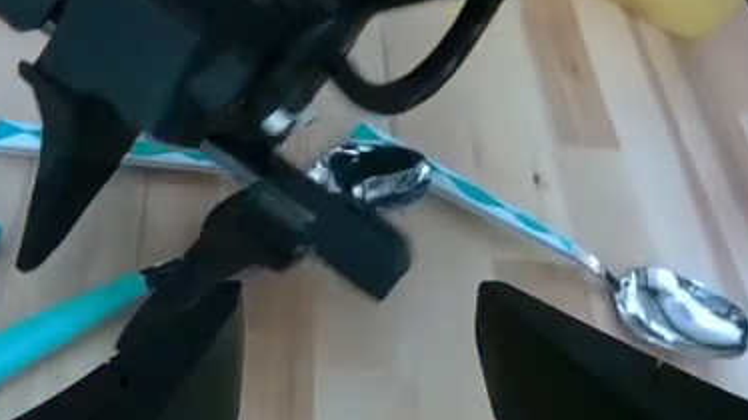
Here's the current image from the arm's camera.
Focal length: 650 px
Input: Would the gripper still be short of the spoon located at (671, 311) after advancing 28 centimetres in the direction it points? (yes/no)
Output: no
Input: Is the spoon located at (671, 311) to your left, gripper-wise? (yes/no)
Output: no
